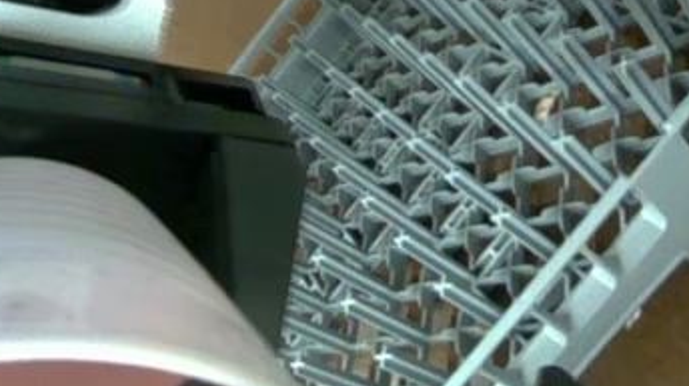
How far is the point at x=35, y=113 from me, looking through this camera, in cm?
roughly 11.5 centimeters
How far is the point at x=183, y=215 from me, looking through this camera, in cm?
roughly 13.6 centimeters
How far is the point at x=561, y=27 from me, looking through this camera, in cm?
roughly 51.2 centimeters
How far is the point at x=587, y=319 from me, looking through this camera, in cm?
roughly 33.4 centimeters
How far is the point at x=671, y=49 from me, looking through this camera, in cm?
roughly 42.1 centimeters
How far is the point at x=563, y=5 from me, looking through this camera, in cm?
roughly 50.9 centimeters
